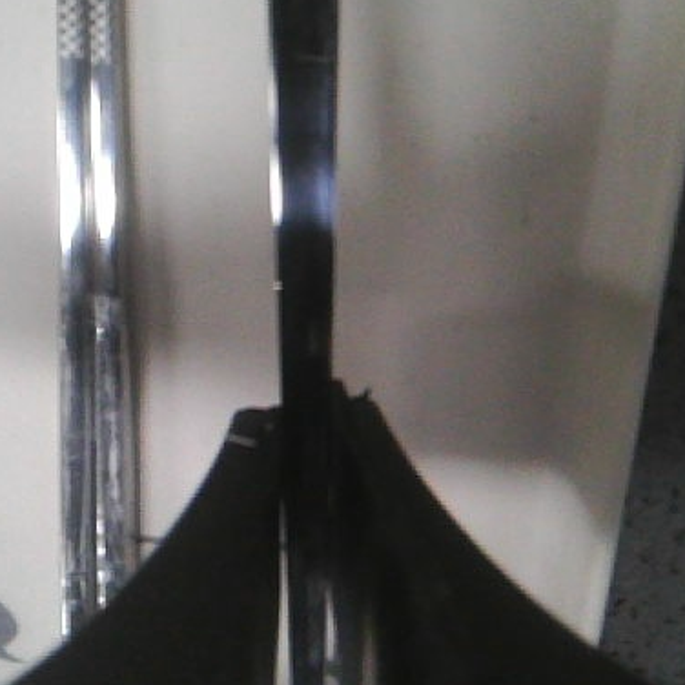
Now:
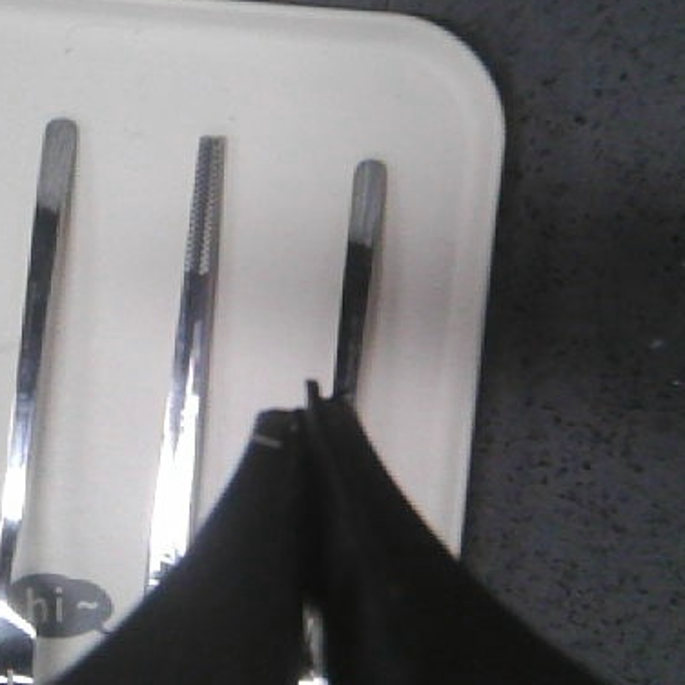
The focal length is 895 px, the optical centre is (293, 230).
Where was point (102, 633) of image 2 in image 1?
[7, 659]
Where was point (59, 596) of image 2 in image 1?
out of view
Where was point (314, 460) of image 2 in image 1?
on the gripper
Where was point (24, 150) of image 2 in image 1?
out of view
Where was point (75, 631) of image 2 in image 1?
out of view
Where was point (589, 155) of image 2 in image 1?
out of view
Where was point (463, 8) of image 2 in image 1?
out of view
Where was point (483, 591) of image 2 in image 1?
on the gripper
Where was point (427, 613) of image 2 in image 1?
on the gripper
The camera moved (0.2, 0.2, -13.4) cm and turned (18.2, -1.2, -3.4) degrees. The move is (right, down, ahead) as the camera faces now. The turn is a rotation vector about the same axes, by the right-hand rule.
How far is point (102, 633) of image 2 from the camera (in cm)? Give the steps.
In image 1: (7, 659)
Lens distortion: small
Without the rotation = (7, 659) rotated by (-18.2, 1.2, 3.4) degrees = (-80, 1058)
Disparity in y = 1058 - 633 = 425 px
Pixels from centre = 1058 - 230 = 828 px
Depth = (focal length * move down - pixels from centre * move ahead) / disparity = (895 * 0.2 - 828 * (-13.4)) / 425 = (179 - (-11095.2)) / 425 = 11274.2 / 425 = 26.5 cm
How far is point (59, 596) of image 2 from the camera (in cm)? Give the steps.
In image 1: out of view, so can't triangulate
Depth by eye ~ 26.6 cm
